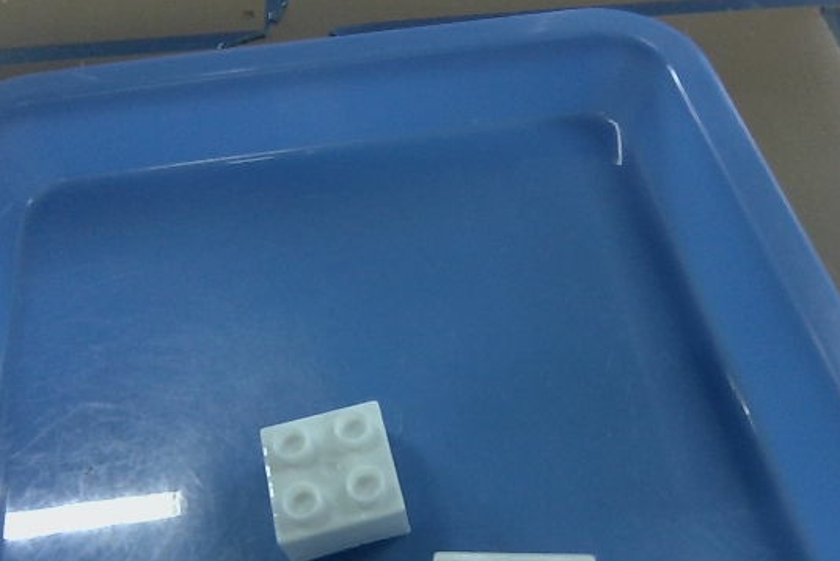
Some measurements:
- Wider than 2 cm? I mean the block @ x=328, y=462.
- Yes
